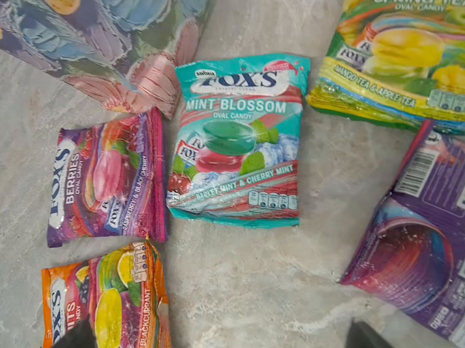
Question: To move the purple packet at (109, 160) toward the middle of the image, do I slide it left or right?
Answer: Right

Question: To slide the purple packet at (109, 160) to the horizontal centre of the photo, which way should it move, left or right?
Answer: Right

